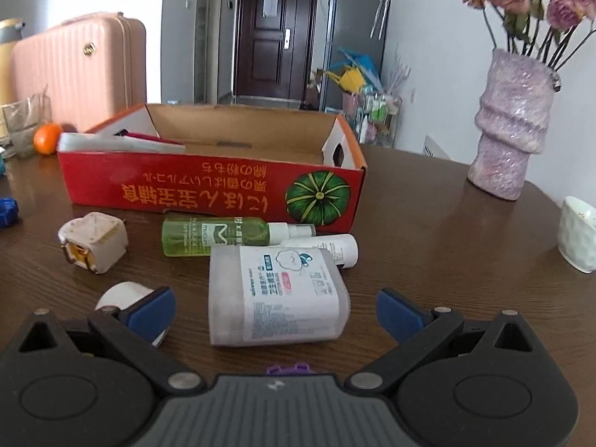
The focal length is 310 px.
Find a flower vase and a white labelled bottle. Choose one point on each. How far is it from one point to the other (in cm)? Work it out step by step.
Flower vase: at (511, 129), depth: about 36.2 cm
White labelled bottle: at (278, 297), depth: about 17.0 cm
Difference across the image: about 40.2 cm
Depth difference = 36.2 - 17.0 = 19.2 cm
Distance = sqrt(difference across the image^2 + depth difference^2) = sqrt(40.2^2 + 19.2^2) = 44.5 cm
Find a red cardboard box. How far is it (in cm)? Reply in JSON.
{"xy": [209, 187], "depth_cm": 28.5}
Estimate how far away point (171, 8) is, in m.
2.286
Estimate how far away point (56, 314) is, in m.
0.185
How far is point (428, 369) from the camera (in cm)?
5.6
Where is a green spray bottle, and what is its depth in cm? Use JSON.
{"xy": [226, 235], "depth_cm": 24.6}
